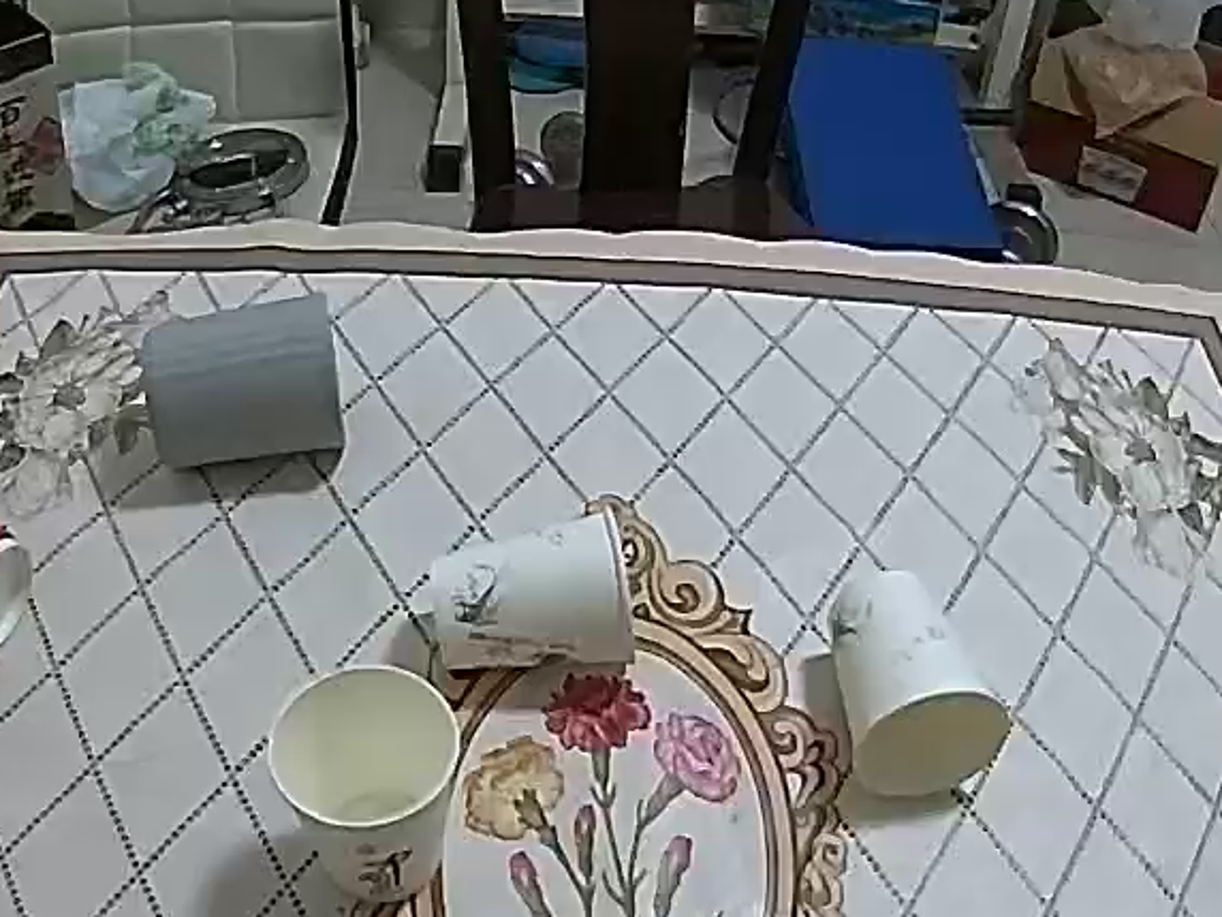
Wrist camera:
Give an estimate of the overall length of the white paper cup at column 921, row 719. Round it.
approx. 0.10 meters
